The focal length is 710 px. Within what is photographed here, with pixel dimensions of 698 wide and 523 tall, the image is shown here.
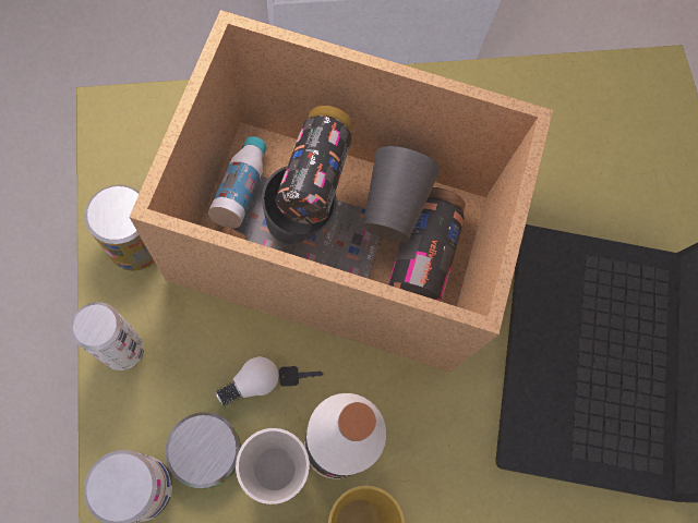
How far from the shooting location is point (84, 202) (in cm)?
93.1

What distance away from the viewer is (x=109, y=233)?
805 millimetres

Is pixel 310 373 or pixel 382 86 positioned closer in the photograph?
pixel 382 86

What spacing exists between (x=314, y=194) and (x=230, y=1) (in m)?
1.511

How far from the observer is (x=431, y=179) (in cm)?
86.5

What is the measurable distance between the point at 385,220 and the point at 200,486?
37.2cm

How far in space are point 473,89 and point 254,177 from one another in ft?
0.973

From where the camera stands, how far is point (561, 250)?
94.9 centimetres

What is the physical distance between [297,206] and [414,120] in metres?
0.190

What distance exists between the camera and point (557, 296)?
3.043 feet

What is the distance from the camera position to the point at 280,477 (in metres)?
0.838

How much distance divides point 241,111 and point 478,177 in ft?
1.072

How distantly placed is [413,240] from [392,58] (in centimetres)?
113.5

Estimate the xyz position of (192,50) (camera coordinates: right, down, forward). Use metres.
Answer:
(-0.443, -0.598, 2.002)

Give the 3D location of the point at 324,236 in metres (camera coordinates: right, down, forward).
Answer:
(-0.032, -0.032, 0.924)

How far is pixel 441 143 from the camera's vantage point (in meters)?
0.878

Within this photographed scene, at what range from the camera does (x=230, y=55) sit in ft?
2.711

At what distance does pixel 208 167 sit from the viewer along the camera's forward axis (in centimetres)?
88.6

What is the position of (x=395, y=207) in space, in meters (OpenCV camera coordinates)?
(0.055, -0.064, 0.844)
